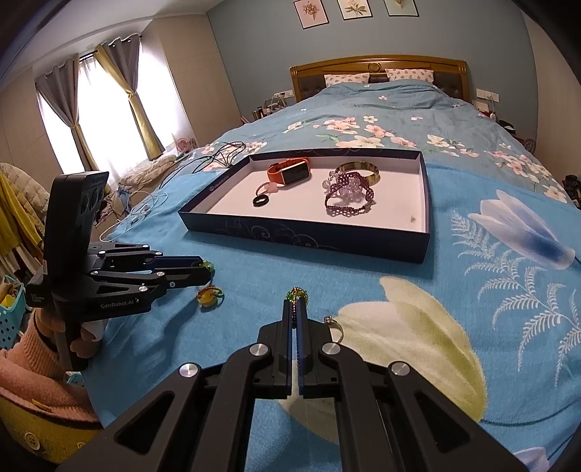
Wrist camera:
How far would I have to move to get from the spot at pixel (150, 148) to the spot at pixel (160, 146) in a straight line, in centimetres? Answer in JSON.
=> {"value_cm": 13}
How far off is the spot at pixel (322, 206) from whoever took this picture, in centimetres? Answer in JSON.
=> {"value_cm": 25}
Need the farther of the spot at pixel (240, 231) and the spot at pixel (261, 89) from the camera. Answer in JSON.
=> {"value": "spot at pixel (261, 89)"}
Tell me the distance from the viewpoint to the spot at pixel (150, 148). Measure in centimetres. Answer in JSON.
=> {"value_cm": 198}
At what distance from the camera does the spot at pixel (380, 358) appear, in centimetres? Answer in JSON.
=> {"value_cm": 12}
Which is nearer in depth, the spot at pixel (382, 76) or the spot at pixel (160, 146)? Answer in JSON.
=> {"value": "spot at pixel (382, 76)"}
What distance separates the spot at pixel (382, 76) from the spot at pixel (261, 89), in centimetres? Answer in JSON.
=> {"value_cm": 148}
How far is the spot at pixel (322, 206) located from the spot at pixel (380, 358), in centimetres? Answer in JSON.
=> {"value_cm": 18}
